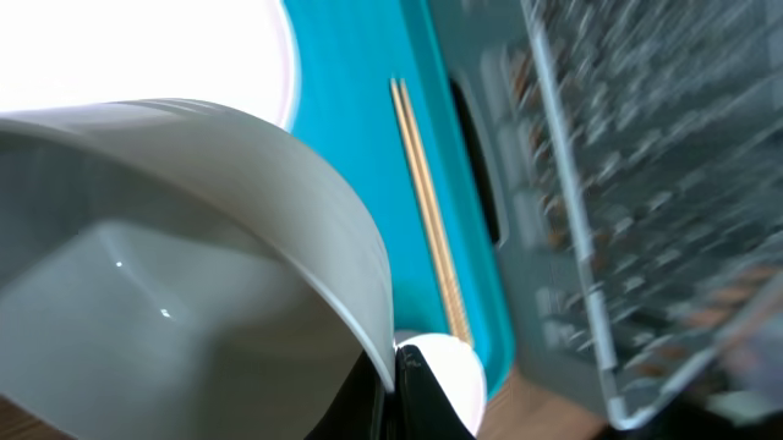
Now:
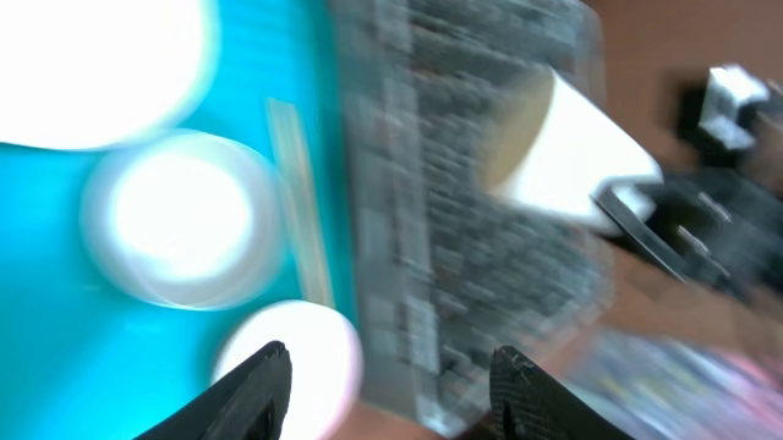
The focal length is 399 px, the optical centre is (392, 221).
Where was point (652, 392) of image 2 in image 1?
out of view
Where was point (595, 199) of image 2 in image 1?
moved
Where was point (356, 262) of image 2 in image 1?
[508, 251]
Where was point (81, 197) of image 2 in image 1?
hidden
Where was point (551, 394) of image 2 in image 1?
on the gripper
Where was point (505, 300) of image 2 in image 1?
[695, 252]
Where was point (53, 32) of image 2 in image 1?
[171, 96]
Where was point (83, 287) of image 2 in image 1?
hidden
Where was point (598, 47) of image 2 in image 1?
out of view
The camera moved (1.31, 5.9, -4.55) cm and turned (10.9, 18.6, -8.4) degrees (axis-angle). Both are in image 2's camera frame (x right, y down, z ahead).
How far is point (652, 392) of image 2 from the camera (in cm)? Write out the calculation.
Match in image 1: out of view, so can't triangulate
Depth ≈ 78.4 cm
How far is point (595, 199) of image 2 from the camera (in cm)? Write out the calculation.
Match in image 1: it moved, so can't triangulate
Depth ≈ 22.8 cm
